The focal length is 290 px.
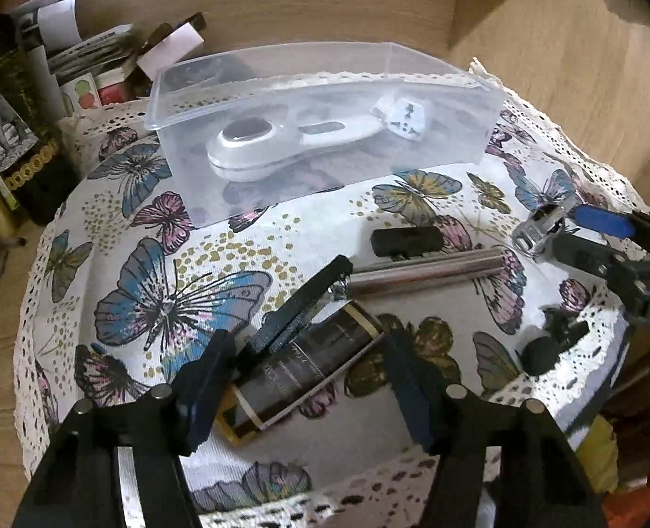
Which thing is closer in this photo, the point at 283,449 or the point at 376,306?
the point at 283,449

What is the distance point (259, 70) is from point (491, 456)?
35.4 cm

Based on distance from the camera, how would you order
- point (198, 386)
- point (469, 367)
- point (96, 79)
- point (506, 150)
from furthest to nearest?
point (506, 150) > point (96, 79) > point (469, 367) > point (198, 386)

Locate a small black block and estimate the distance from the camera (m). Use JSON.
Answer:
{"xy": [408, 242], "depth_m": 0.159}

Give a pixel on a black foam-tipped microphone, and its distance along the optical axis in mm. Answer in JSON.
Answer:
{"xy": [543, 350], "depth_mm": 107}

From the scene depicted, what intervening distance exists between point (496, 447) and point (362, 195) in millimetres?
164

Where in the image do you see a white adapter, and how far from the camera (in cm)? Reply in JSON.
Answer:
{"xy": [403, 117], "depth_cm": 16.1}

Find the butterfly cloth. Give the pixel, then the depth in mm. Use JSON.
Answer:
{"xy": [169, 296], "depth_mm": 131}

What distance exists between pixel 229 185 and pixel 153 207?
65 millimetres

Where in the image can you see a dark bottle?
(10, 119)

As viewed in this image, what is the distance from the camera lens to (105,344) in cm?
10.7

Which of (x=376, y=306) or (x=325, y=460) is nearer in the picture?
(x=325, y=460)

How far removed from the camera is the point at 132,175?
0.183 m

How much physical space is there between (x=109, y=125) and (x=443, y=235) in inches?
12.27

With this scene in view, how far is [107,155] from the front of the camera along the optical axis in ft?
0.669

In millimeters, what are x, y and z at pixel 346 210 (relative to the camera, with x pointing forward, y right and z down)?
(174, 13, -32)

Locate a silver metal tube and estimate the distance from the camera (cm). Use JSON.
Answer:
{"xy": [426, 271], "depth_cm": 14.0}

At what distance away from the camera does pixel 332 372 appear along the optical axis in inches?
4.28

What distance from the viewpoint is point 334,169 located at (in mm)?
173

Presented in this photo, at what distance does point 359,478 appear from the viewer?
0.087 m

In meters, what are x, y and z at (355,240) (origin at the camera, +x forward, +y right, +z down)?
(0.161, 0.017, -0.013)

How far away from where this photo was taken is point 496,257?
14.9 cm

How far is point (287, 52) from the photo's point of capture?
236 mm
